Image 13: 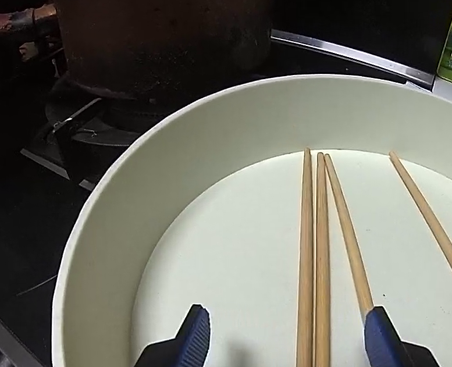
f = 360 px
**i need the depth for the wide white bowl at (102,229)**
148 millimetres

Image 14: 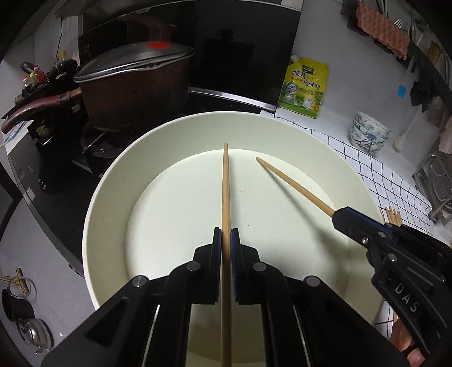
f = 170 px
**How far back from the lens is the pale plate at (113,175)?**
133 millimetres

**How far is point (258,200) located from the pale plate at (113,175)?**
158 millimetres

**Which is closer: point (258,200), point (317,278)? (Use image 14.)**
point (317,278)

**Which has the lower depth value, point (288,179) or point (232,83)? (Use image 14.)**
point (288,179)

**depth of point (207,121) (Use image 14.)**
206 millimetres

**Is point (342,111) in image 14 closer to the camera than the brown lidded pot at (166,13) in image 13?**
nope

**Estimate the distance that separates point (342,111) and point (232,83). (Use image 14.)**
348 millimetres

